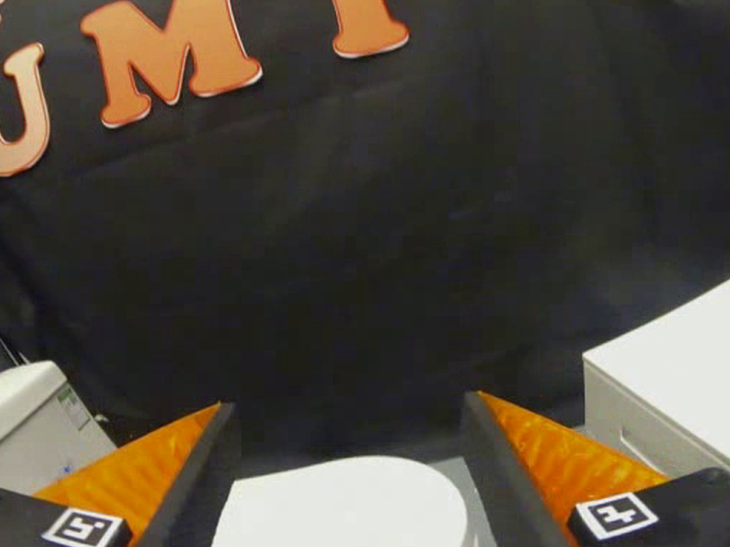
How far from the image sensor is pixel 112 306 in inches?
43.71

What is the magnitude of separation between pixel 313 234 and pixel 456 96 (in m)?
0.50

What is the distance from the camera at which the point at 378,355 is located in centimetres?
122.4

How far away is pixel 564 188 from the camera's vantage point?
1084 mm

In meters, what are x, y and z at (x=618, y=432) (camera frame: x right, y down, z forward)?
(0.307, 0.236, 0.471)

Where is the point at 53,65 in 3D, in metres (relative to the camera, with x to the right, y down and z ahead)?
(-0.774, -0.559, 0.833)

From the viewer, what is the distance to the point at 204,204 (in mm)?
1020

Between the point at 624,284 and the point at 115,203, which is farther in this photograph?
the point at 624,284

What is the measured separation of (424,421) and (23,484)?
1.13m

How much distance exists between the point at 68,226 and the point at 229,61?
0.63m

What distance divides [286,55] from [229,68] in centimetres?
13.5

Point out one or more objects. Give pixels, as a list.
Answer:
- square marker tag (615, 514)
- white toilet (334, 544)

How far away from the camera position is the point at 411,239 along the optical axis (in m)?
1.10

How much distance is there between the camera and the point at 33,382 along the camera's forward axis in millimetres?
539

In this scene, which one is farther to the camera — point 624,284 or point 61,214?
point 624,284

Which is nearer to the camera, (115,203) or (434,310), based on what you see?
(115,203)

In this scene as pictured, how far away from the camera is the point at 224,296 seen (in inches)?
44.02

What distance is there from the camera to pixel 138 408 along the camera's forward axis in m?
1.27
